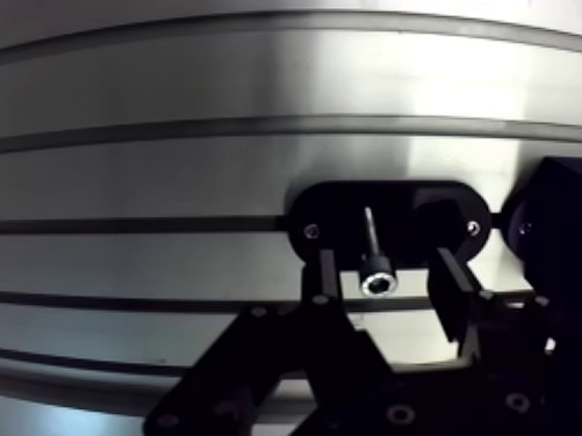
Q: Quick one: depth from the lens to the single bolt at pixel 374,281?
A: ~18.1 centimeters
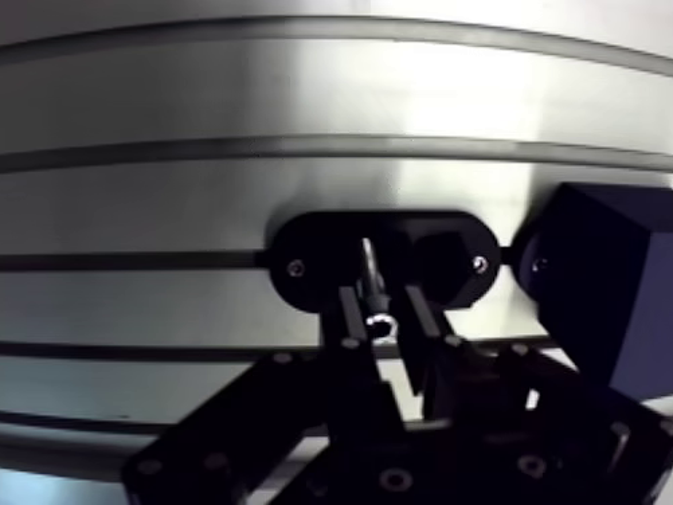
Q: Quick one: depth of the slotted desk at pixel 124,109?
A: ~19.5 centimeters
